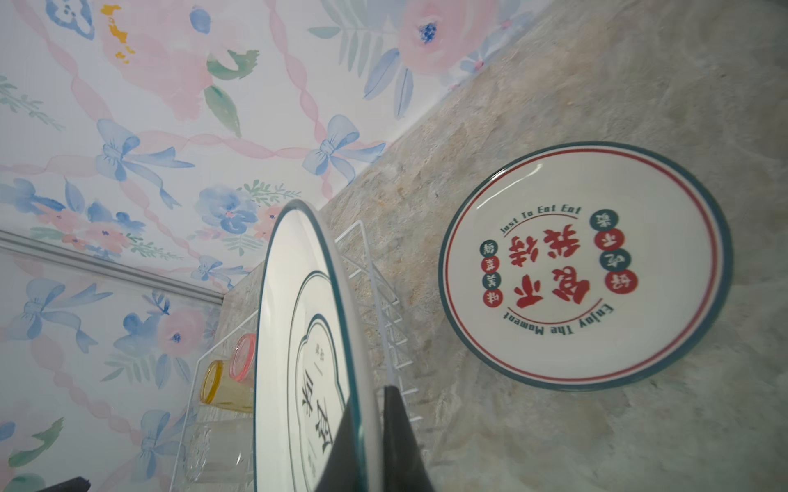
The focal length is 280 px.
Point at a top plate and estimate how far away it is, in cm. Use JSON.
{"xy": [587, 258], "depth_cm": 22.9}
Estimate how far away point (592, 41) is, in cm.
31.6
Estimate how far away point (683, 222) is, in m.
0.19
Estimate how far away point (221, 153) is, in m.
0.55
